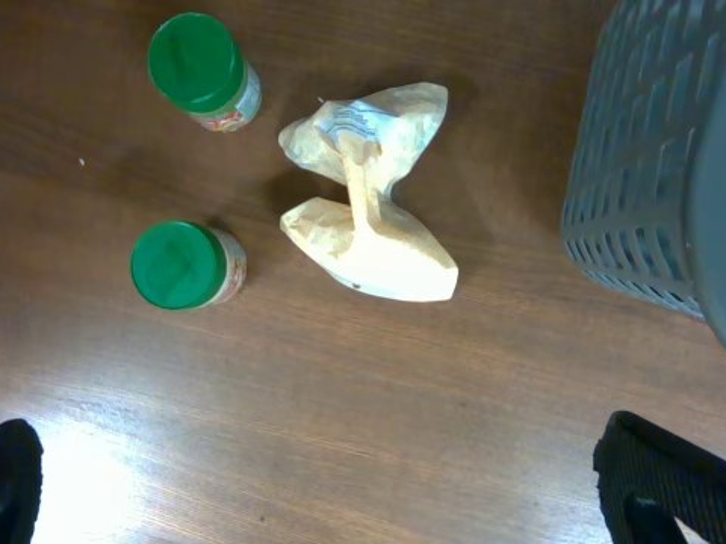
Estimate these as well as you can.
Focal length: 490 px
Identify whichever of the container located at x=696, y=204 and the cream paper bag located at x=360, y=142 lies farther from the camera.
[1] the cream paper bag
[2] the container
-> 1
will need to grip the green lid located at x=195, y=53, how wide is it
[1] 0.036 m
[2] 0.071 m
-> 2
Need depth of the green lid located at x=195, y=53 from the camera.
[1] 0.353 m
[2] 0.195 m
-> 1
